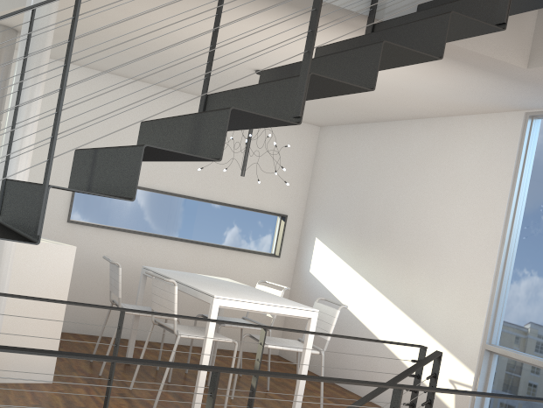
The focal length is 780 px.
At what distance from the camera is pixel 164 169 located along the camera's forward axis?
673 centimetres

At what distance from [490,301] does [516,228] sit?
500 mm

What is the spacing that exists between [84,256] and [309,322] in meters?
2.53

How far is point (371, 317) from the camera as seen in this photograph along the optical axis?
6131 millimetres

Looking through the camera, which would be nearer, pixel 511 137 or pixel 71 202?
pixel 511 137

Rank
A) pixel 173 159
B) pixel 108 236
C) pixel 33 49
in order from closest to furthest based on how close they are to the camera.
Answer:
pixel 173 159
pixel 33 49
pixel 108 236

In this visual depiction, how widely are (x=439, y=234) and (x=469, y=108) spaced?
2.99 ft

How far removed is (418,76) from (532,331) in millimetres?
1691

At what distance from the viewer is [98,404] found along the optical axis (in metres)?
4.34

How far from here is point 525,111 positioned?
16.6 feet

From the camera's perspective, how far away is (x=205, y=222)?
702cm

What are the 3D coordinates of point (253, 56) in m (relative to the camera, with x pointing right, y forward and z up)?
(-0.12, 4.89, 0.92)

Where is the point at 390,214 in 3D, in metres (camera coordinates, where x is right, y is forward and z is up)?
(0.93, 6.16, -0.09)

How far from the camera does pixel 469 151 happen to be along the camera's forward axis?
5.48 meters

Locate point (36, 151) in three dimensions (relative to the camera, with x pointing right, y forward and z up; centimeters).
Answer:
(-191, 623, 43)

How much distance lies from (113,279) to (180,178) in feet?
5.61

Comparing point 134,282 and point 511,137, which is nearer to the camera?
point 511,137

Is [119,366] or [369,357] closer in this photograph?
[119,366]

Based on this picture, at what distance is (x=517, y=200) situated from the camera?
199 inches

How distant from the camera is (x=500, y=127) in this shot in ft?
17.2

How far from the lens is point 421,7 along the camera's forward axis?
3723 mm

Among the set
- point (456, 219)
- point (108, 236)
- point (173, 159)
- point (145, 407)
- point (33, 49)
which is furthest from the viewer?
point (108, 236)

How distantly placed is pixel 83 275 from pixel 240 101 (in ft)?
13.0
